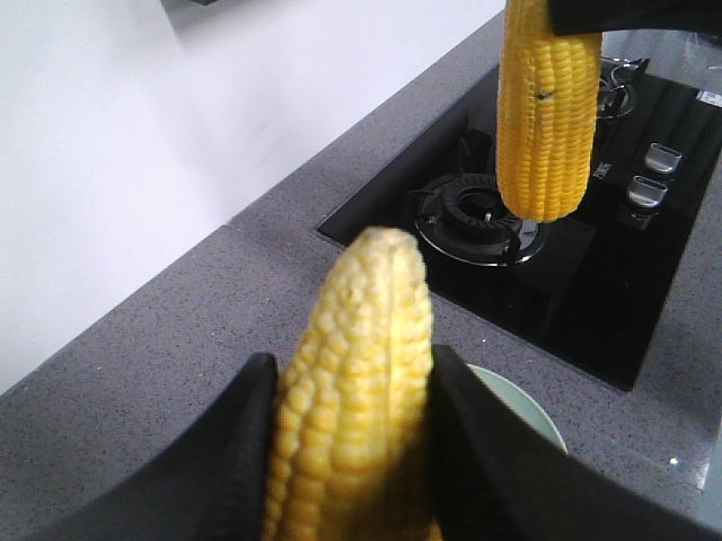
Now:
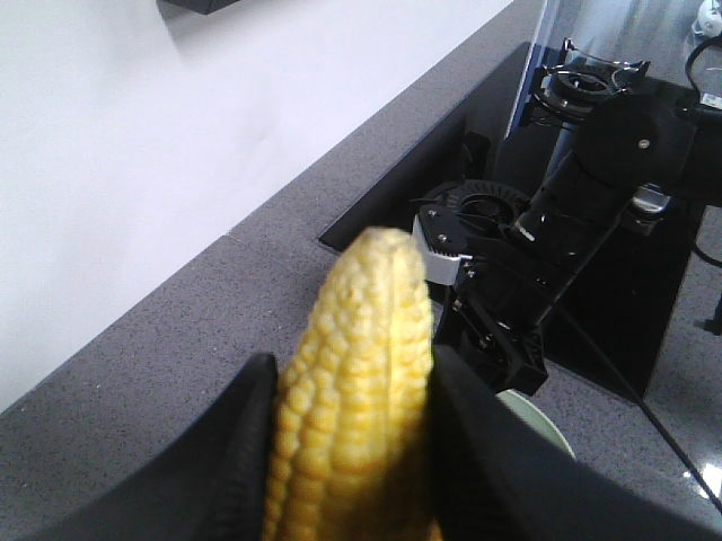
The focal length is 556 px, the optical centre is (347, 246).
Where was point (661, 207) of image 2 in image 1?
[656, 202]
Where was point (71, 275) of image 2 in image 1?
[74, 259]
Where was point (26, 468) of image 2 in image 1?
[27, 444]
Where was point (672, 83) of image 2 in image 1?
[674, 82]
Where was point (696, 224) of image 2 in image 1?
[691, 219]
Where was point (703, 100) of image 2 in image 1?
[702, 98]
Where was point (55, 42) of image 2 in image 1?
[60, 30]
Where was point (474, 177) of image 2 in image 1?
[472, 171]
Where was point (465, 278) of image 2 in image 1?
moved
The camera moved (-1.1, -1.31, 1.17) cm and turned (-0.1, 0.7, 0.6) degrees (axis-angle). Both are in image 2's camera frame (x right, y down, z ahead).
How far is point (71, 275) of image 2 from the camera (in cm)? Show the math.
Same point in image 1: (74, 259)
Lens distortion: small
Corrected for the turn = (74, 259) rotated by (0.1, -0.7, -0.6) degrees = (66, 261)
Parallax in y = 261 - 275 = -14 px
Pixels from centre = 261 - 246 = 15 px
Depth = (focal length * move down - pixels from centre * move ahead) / parallax = (556 * (-1.31) - 15 * 1.17) / (-14) = (-728.36 - 17.55) / (-14) = -745.91 / (-14) = 53.3 cm
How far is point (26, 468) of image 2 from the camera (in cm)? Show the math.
Same point in image 1: (27, 444)
Lens distortion: small
Corrected for the turn = (27, 444) rotated by (0.1, -0.7, -0.6) degrees = (20, 448)
Parallax in y = 448 - 468 = -20 px
Pixels from centre = 448 - 246 = 202 px
Depth = (focal length * move down - pixels from centre * move ahead) / parallax = (556 * (-1.31) - 202 * 1.17) / (-20) = (-728.36 - 236.34) / (-20) = -964.7 / (-20) = 48.2 cm
